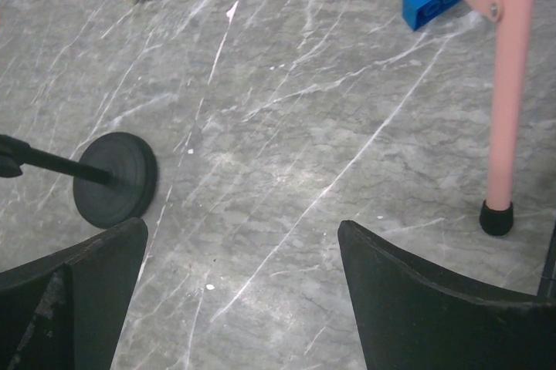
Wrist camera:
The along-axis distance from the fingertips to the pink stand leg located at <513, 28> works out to 0.073 metres.
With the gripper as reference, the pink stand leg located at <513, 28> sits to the right.
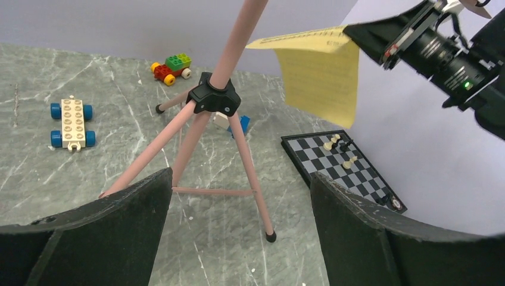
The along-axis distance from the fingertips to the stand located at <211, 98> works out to 0.138 metres.
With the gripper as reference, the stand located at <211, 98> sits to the left.
